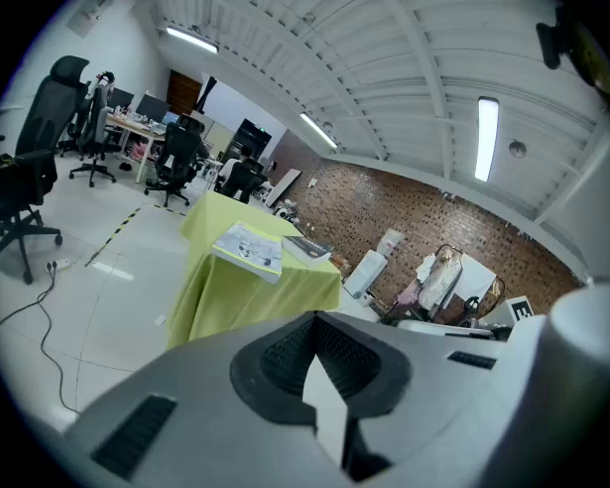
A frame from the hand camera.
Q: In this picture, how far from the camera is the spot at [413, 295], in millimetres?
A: 1749 mm.
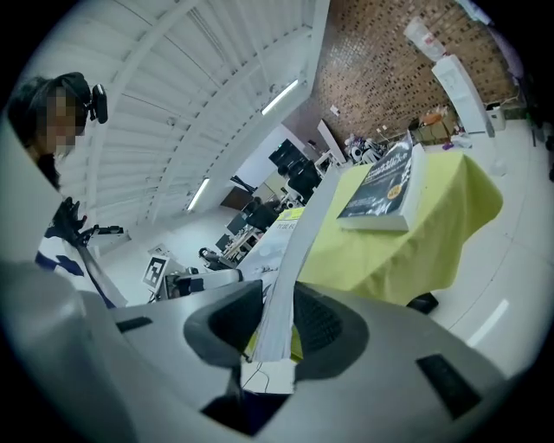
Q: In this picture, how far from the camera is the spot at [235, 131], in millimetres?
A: 3227 mm.
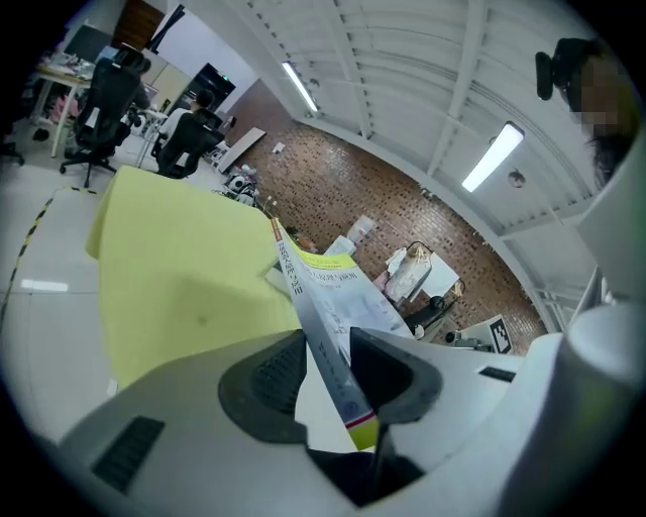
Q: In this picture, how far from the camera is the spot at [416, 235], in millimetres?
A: 2396 mm.
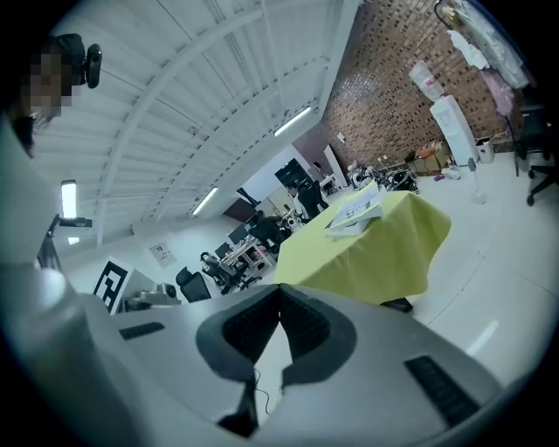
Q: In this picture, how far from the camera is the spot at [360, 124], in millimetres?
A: 2500 mm.
